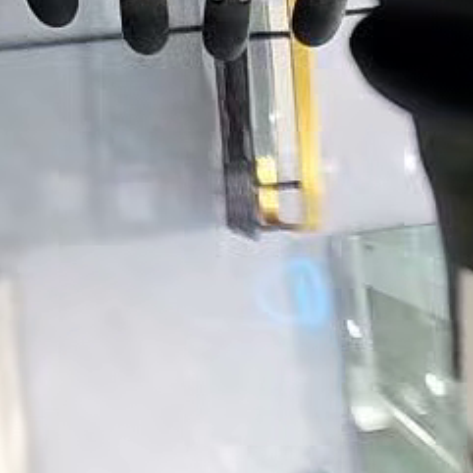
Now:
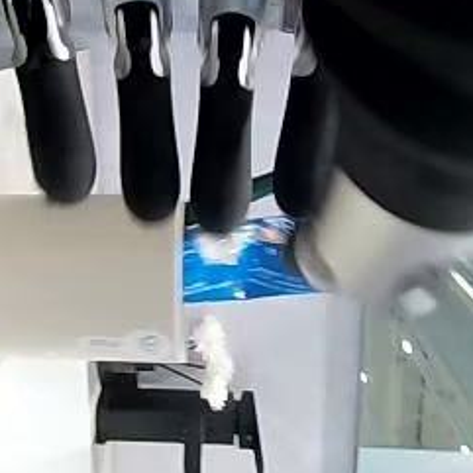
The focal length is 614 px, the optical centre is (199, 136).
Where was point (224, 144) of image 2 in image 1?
moved
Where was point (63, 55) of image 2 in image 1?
moved
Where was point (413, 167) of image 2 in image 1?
on the gripper
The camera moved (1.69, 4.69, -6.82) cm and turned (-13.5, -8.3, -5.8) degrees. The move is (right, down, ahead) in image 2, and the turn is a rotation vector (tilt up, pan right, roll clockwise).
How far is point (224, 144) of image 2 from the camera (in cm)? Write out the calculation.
Same point in image 1: it moved, so can't triangulate
Estimated depth ≈ 14.3 cm
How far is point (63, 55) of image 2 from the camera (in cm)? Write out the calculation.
Same point in image 1: it moved, so can't triangulate
Estimated depth ≈ 13.0 cm
